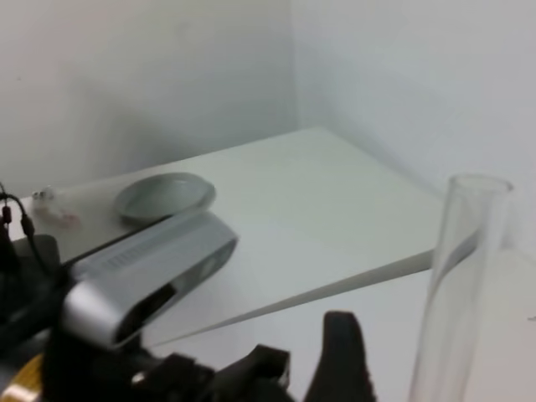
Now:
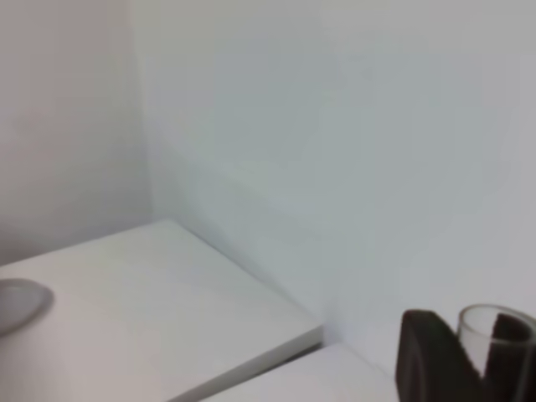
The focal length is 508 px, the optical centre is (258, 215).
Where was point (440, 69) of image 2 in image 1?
out of view
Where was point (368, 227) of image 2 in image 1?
out of view
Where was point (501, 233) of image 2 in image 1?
out of view
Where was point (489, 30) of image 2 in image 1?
out of view
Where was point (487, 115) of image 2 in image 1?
out of view
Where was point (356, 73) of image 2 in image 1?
out of view
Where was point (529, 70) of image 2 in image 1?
out of view
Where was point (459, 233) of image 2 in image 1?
out of view
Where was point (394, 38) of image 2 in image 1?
out of view
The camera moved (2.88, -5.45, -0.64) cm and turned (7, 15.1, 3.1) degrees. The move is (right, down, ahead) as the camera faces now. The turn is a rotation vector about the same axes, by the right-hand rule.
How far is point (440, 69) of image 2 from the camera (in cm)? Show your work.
Match in image 1: out of view, so can't triangulate
Depth by eye ≈ 44.5 cm
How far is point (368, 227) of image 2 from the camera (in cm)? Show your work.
Match in image 1: out of view, so can't triangulate
Depth by eye ≈ 58.1 cm
